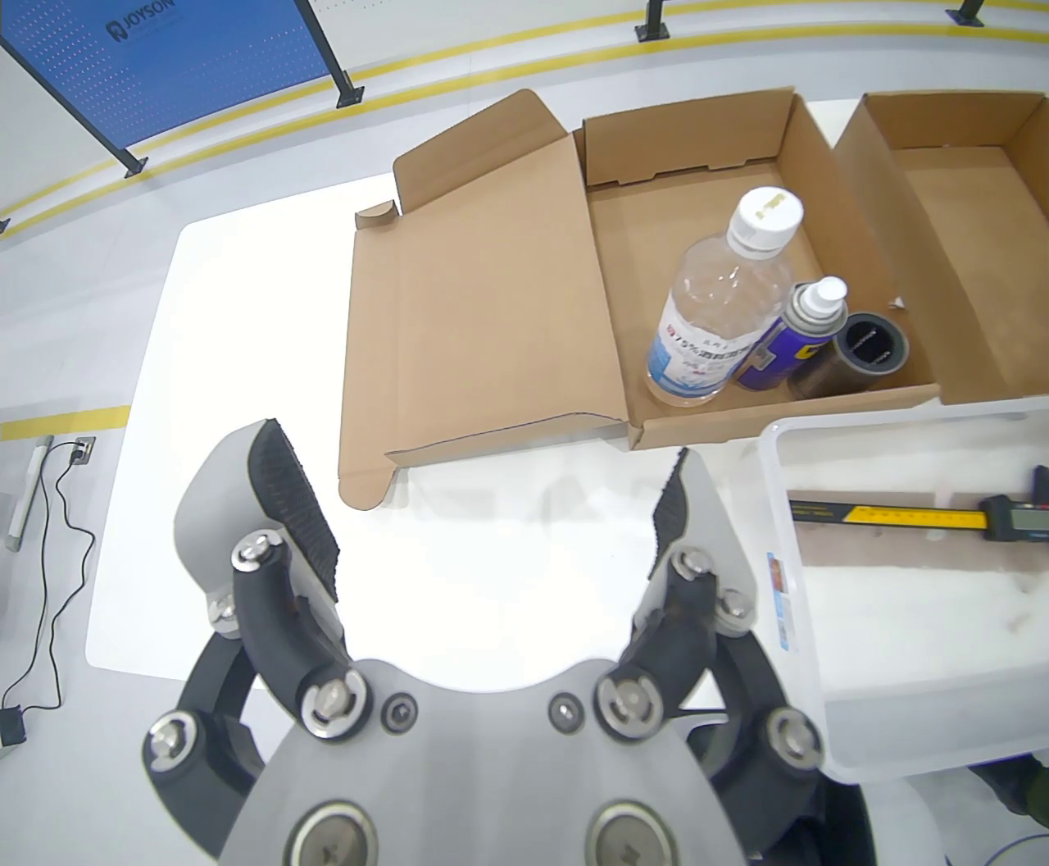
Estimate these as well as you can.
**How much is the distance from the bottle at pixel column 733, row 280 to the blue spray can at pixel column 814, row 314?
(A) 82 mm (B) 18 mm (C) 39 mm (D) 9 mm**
(A)

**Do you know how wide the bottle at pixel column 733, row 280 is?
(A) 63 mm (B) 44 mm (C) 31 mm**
(A)

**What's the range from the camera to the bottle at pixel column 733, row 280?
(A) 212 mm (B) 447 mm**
(A)

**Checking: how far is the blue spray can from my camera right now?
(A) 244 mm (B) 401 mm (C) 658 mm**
(A)

